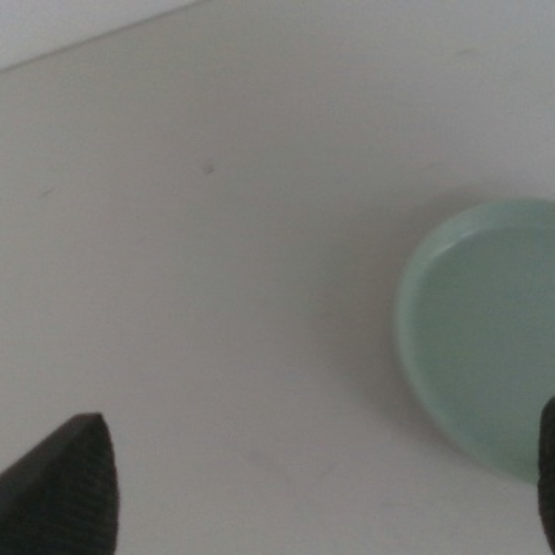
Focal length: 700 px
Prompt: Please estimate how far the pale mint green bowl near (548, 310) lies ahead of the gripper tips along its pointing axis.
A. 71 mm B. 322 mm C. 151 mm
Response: B

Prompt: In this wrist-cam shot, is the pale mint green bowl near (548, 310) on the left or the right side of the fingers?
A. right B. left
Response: A

